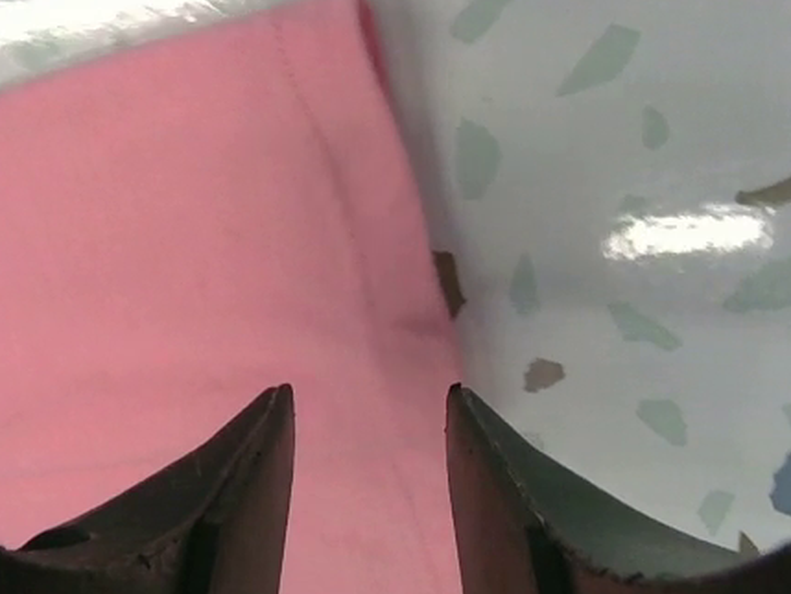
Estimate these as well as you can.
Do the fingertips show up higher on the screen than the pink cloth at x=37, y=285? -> No.
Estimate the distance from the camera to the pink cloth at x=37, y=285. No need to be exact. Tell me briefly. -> I'd estimate 20 cm.
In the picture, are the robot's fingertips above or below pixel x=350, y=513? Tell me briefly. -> In the picture, the robot's fingertips are above pixel x=350, y=513.
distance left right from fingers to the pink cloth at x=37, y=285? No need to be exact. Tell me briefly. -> Maybe 9 cm left.
